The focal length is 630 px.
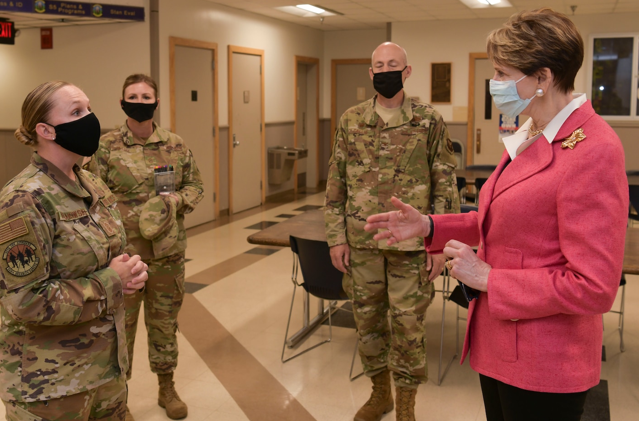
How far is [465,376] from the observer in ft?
12.1

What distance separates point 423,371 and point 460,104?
25.6 feet

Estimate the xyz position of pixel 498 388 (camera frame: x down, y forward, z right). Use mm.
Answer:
(463, 1652, 465)

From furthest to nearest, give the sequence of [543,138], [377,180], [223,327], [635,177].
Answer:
[635,177], [223,327], [377,180], [543,138]

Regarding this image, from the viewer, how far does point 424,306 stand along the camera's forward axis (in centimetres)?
288

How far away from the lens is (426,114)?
2898mm

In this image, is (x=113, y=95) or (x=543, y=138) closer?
(x=543, y=138)

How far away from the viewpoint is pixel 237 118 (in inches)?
357

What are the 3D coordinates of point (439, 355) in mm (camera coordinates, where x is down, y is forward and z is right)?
(882, 3862, 733)

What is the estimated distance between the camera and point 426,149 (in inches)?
113

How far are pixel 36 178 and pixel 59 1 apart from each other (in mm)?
5741

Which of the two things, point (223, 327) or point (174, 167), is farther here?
point (223, 327)

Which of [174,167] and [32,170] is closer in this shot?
[32,170]

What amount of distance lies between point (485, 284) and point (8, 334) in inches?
51.1

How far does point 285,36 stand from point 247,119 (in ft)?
6.24

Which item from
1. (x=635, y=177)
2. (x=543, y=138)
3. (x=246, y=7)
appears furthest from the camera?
(x=246, y=7)

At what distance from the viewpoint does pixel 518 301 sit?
1.49 meters

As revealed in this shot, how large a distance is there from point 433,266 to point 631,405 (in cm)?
144

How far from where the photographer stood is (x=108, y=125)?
752cm

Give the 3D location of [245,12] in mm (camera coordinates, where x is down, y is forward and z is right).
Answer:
(-2837, 9089, -1065)

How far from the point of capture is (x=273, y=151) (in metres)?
10.2

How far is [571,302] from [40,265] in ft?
4.35

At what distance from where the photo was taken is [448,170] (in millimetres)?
2885
